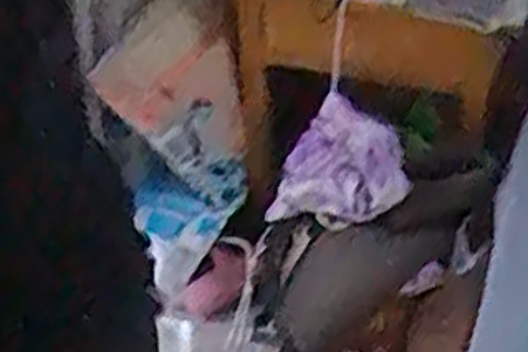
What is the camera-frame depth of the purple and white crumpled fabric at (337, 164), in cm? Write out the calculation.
Edges: (278, 185), (410, 185)
True size across the line of sight ≈ 24.8 cm
Size in the image = 410 − 278 = 132 px
Focal length ≈ 960 px
Depth = focal length × true size / size in the image = 960 × 24.8 / 132 = 180.4 cm
